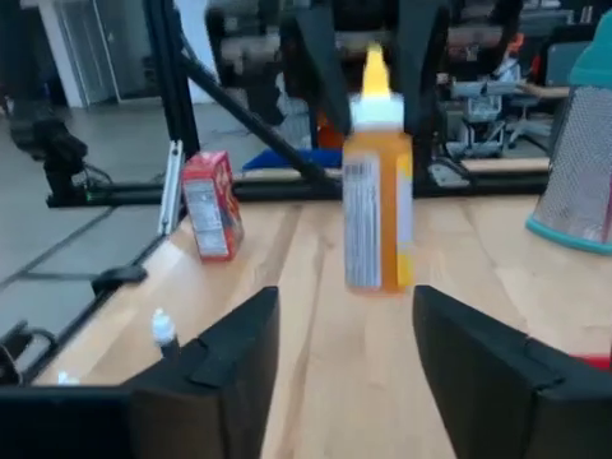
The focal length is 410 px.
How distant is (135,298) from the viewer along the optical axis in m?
0.449

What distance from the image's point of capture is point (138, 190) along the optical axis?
735 millimetres

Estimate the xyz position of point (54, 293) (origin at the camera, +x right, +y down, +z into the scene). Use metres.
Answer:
(-1.270, 0.325, 2.053)

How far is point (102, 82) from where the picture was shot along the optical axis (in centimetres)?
537.9

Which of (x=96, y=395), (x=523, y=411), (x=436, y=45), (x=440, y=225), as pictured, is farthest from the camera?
(x=440, y=225)

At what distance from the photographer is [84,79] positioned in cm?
527.5

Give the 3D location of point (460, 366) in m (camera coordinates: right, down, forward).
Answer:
(0.030, 0.026, 0.079)

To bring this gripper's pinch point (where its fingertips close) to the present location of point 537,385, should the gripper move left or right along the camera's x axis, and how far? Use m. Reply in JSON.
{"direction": "right", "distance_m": 0.023}

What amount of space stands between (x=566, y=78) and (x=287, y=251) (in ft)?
6.719

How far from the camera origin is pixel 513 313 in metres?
0.381

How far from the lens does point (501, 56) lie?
262 millimetres

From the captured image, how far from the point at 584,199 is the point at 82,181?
0.773 m

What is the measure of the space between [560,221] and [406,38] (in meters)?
0.375

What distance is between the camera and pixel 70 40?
503.0 cm

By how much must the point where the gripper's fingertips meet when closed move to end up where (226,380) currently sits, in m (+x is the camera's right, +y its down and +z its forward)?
(-0.022, 0.003, -0.049)

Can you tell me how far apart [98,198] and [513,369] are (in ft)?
2.552

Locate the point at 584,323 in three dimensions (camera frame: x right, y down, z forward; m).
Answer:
(0.245, 0.083, 0.359)

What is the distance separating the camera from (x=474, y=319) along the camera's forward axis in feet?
0.269

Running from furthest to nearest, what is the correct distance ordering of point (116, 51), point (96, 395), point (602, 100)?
1. point (116, 51)
2. point (602, 100)
3. point (96, 395)

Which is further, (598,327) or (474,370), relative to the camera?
(598,327)

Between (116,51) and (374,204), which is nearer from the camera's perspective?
(374,204)

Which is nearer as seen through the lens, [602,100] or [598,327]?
[598,327]

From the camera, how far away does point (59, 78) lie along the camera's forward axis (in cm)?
524.1

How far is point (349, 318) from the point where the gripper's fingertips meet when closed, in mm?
294

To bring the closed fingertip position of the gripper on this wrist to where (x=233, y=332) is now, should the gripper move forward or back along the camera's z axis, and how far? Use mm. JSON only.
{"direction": "back", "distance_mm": 33}

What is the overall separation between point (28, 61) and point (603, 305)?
0.836 metres

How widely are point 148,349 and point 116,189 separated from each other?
0.461 m
